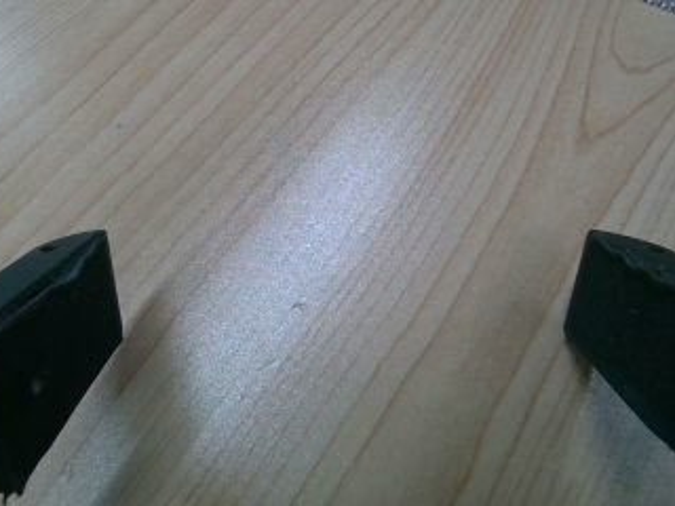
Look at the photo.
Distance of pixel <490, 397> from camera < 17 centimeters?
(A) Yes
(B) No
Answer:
A
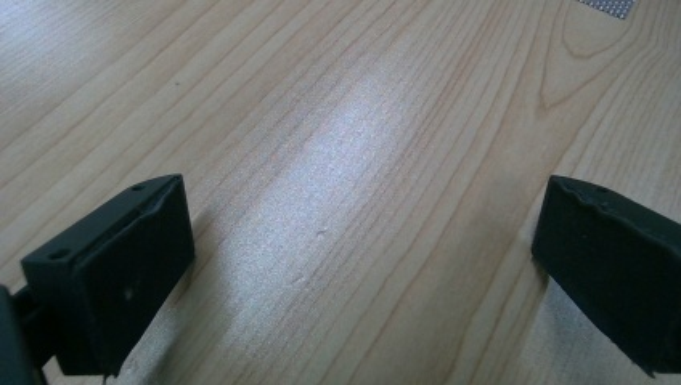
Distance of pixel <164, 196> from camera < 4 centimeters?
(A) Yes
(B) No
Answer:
B
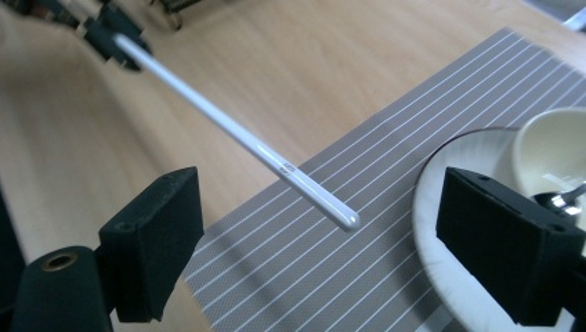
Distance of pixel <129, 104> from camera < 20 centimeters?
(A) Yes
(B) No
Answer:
B
